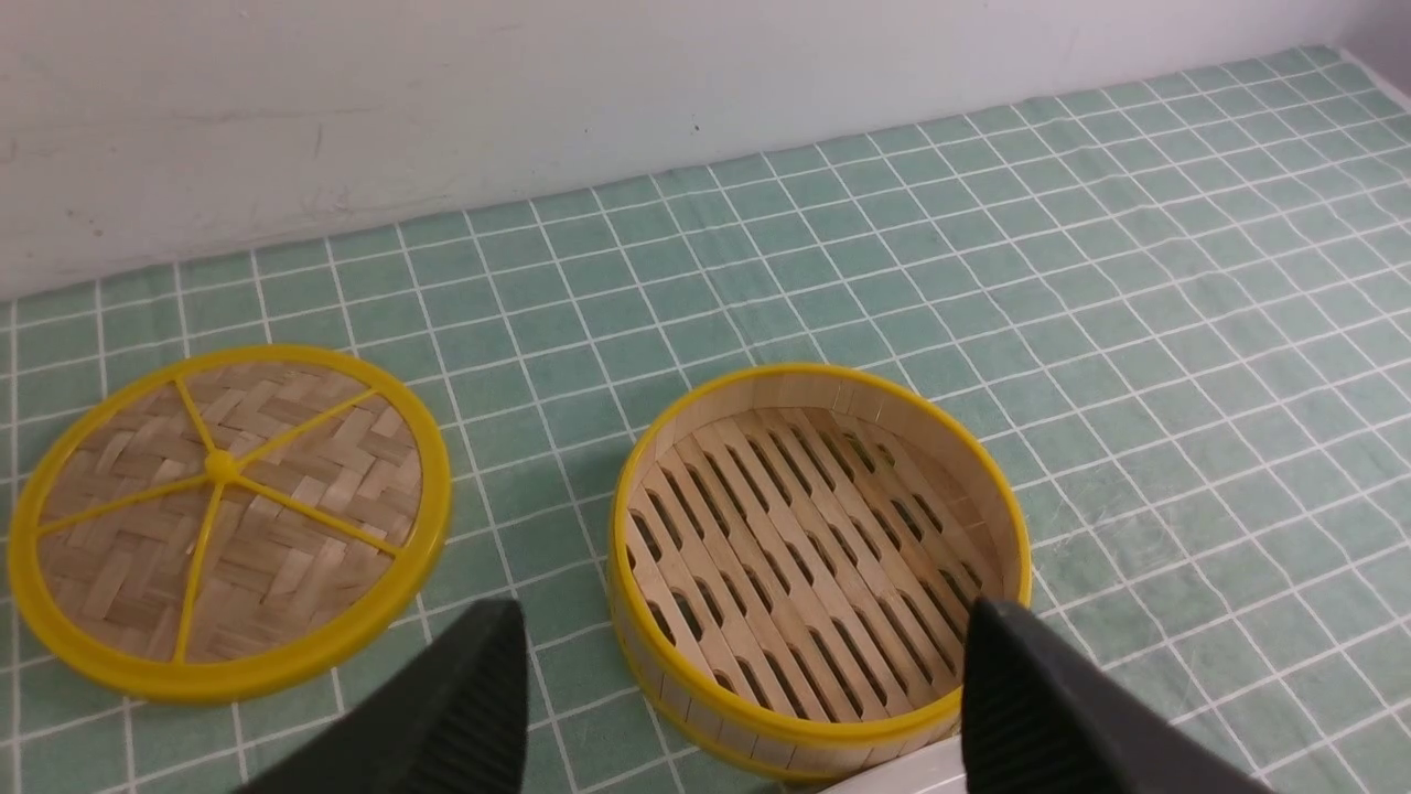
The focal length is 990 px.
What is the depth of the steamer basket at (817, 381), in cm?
55.0
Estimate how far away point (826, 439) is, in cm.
60.3
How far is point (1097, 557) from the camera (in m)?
0.610
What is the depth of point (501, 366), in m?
0.648
